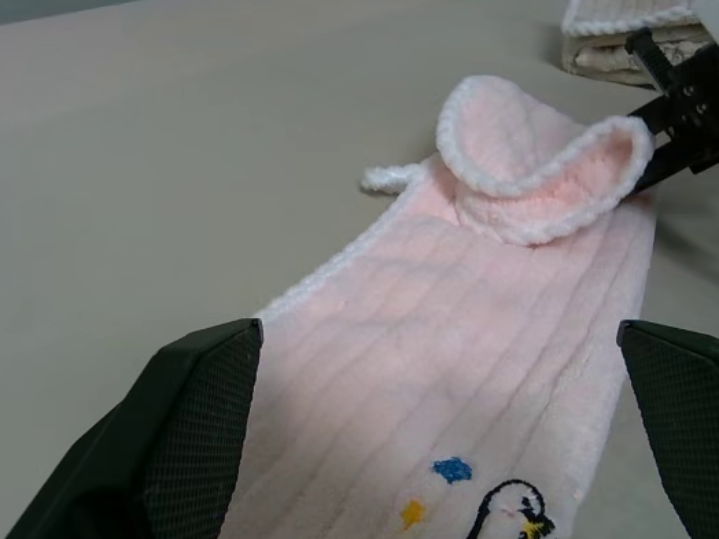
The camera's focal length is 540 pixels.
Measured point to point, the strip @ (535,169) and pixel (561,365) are 11.8 centimeters apart.
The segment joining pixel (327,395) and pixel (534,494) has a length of 6.9 centimeters.
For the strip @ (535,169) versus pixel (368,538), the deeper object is the strip @ (535,169).
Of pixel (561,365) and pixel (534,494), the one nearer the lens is pixel (534,494).
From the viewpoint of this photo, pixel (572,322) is 20.6 centimeters away.
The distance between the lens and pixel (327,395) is 17.3 centimeters.
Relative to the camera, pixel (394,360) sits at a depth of 18.7 centimeters.
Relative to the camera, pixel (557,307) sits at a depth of 21.3 centimeters.
